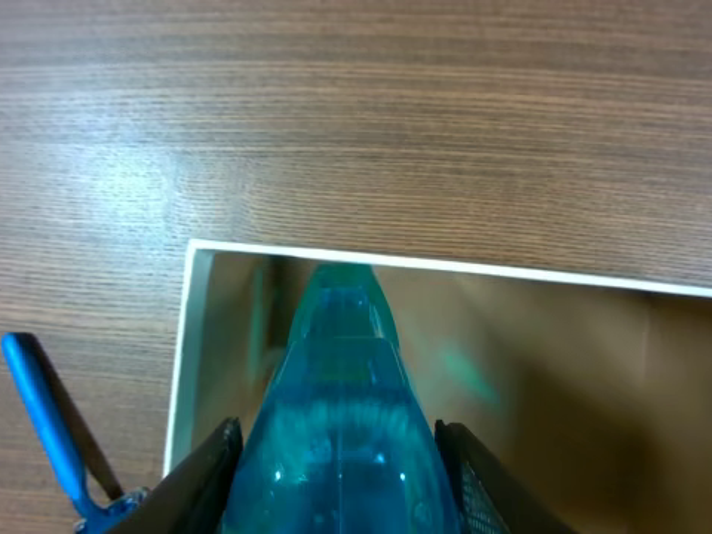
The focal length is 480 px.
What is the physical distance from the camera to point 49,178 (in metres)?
0.253

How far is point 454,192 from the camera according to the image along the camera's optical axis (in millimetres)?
236

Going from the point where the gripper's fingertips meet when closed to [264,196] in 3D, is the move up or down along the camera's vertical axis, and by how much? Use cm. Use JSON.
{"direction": "up", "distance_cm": 7.0}

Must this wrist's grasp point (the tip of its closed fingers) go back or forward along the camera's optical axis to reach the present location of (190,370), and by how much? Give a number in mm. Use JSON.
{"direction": "forward", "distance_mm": 46}

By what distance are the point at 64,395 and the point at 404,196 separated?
20.5cm

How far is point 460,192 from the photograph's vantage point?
0.775ft

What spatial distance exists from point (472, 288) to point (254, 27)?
17.2 cm

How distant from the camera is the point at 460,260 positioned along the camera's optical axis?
236mm

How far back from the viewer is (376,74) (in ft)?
0.787

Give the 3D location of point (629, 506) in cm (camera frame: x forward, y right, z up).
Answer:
(22.6, 12.9, -11.3)

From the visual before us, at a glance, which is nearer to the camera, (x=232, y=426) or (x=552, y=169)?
(x=232, y=426)

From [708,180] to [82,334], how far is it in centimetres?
32.1

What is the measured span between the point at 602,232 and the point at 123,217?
0.241 meters

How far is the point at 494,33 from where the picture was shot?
236 millimetres

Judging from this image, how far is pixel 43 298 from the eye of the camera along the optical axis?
0.828ft

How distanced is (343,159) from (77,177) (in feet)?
0.463

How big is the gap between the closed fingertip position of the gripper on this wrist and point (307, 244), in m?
0.154

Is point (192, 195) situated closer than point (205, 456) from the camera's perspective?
No

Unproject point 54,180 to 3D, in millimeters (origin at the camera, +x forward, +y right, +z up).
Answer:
(253, -160, 46)

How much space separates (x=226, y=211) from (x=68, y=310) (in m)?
0.100

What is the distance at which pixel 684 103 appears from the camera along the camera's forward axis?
22.8 cm

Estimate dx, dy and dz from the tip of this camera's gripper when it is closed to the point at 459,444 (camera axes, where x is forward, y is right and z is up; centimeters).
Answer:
(-1.5, 1.8, 0.5)

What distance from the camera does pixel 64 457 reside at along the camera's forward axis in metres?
0.234

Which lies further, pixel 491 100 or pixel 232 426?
pixel 491 100

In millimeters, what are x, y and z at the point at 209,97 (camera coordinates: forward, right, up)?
(246, -75, 87)
